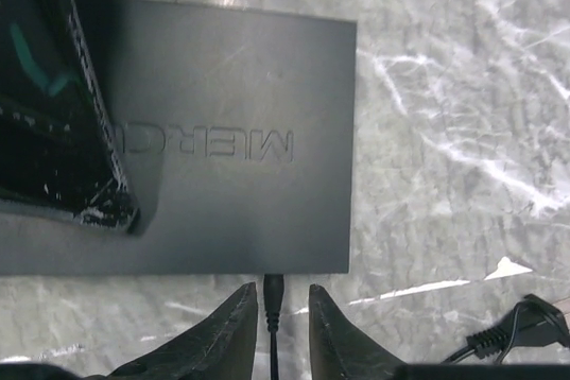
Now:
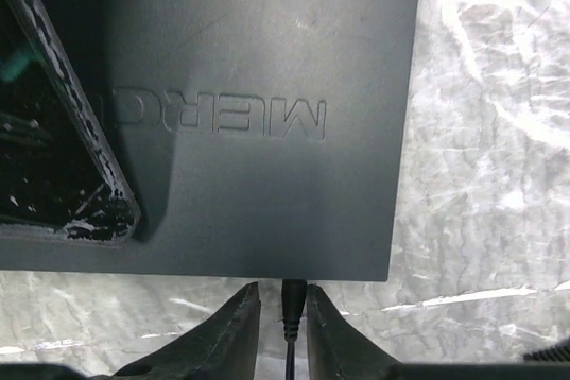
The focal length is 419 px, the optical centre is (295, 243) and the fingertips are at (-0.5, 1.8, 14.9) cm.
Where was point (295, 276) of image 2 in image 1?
[274, 271]
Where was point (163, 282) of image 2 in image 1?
[160, 288]
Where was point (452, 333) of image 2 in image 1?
[407, 321]
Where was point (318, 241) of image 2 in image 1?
[292, 241]
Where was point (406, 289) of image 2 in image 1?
[365, 285]
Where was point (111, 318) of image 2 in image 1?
[113, 324]
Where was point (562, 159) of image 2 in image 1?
[475, 175]
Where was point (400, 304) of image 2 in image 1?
[362, 298]
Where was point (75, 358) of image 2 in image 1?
[79, 363]
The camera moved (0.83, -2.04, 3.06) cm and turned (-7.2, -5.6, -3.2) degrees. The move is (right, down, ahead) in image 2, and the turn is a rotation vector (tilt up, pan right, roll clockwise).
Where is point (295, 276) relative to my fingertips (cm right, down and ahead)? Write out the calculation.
In image 1: (274, 271)
Lens distortion: small
With the camera's turn undone = (274, 271) rotated by (7.2, 5.6, 3.2) degrees = (315, 218)
Parallax in y = 218 - 276 = -58 px
Pixels from centre = 218 - 243 = -25 px
Depth = (focal length * move down - pixels from centre * move ahead) / parallax = (419 * (-2.04) - (-25) * 3.06) / (-58) = (-854.76 - (-76.5)) / (-58) = -778.26 / (-58) = 13.4 cm
Right of the camera = (x - centre x) * depth / focal length = (295 - 295) * 13.4 / 419 = 0.0 cm
Down from the camera = (y - centre y) * depth / focal length = (276 - 243) * 13.4 / 419 = 1.1 cm
From the fingertips = (right, down, depth) - fingertips = (0.0, 1.1, 13.4) - (-0.5, 1.8, 14.9) = (0.5, -0.7, -1.5) cm
Between the fingers? maybe
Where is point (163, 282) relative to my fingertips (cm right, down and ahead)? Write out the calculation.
In image 1: (160, 288)
Lens distortion: small
With the camera's turn undone = (160, 288) rotated by (7.2, 5.6, 3.2) degrees = (204, 228)
Parallax in y = 228 - 282 = -54 px
Pixels from centre = 228 - 243 = -15 px
Depth = (focal length * move down - pixels from centre * move ahead) / parallax = (419 * (-2.04) - (-15) * 3.06) / (-54) = (-854.76 - (-45.9)) / (-54) = -808.86 / (-54) = 15.0 cm
Right of the camera = (x - centre x) * depth / focal length = (163 - 295) * 15.0 / 419 = -4.7 cm
Down from the camera = (y - centre y) * depth / focal length = (282 - 243) * 15.0 / 419 = 1.4 cm
From the fingertips = (right, down, depth) - fingertips = (-4.7, 1.4, 15.0) - (-0.5, 1.8, 14.9) = (-4.2, -0.4, 0.1) cm
Between the fingers? maybe
